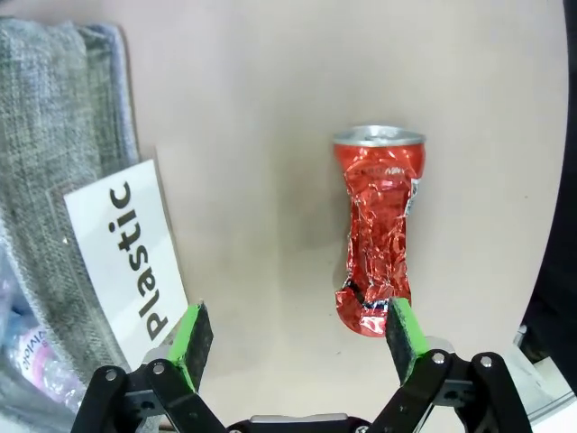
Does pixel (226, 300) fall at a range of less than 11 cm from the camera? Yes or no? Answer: no
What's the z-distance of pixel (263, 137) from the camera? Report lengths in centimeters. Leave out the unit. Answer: 18.8
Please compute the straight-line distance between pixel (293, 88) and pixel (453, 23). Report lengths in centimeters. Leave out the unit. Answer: 11.7
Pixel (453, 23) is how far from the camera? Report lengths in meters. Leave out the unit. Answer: 0.164
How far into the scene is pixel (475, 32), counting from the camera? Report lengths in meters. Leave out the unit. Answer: 0.166
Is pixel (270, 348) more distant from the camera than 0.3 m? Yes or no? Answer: no
